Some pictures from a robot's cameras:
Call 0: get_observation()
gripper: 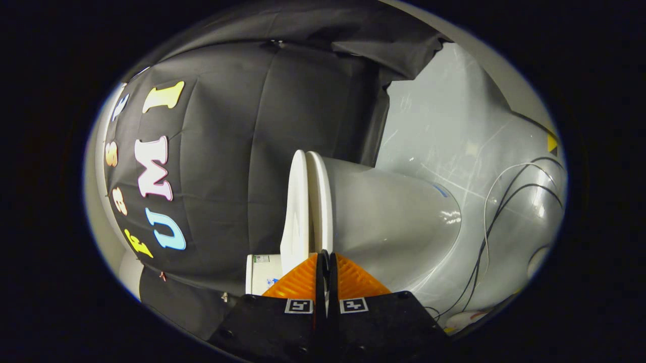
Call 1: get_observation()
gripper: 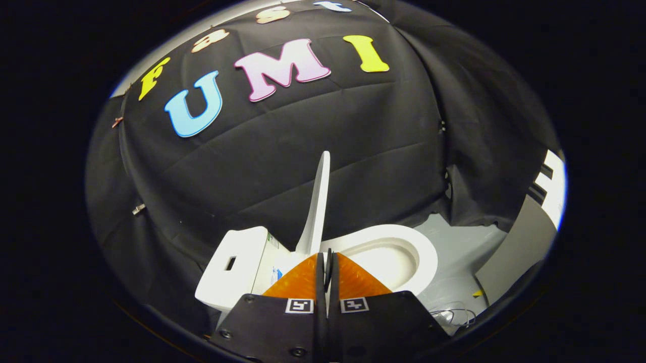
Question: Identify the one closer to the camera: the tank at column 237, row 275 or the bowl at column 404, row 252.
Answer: the tank

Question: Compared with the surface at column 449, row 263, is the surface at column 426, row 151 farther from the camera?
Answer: yes

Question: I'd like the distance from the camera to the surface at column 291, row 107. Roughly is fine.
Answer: approximately 58 cm

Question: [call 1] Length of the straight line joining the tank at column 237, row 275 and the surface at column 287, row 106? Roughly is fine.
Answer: approximately 68 cm

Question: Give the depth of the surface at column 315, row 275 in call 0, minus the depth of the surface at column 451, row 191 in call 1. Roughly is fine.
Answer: -78 cm

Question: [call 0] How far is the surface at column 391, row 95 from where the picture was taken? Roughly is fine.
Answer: approximately 63 cm

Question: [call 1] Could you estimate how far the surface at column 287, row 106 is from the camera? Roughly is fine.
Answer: approximately 57 cm

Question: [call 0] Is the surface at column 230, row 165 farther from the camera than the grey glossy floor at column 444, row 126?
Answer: yes

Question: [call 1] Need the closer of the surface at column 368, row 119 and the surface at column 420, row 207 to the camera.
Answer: the surface at column 368, row 119

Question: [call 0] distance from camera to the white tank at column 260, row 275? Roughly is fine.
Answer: approximately 46 cm

